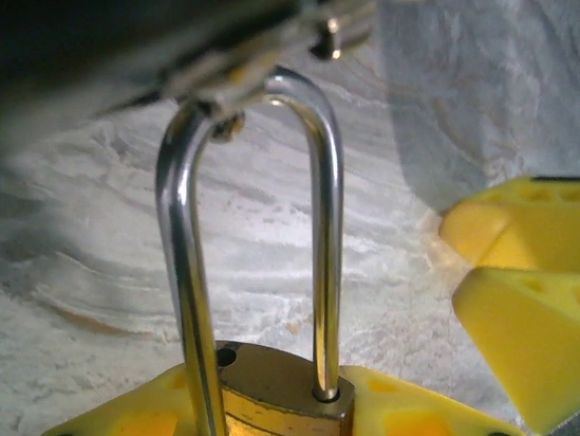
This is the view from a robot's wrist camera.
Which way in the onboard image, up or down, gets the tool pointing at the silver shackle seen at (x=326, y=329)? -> up
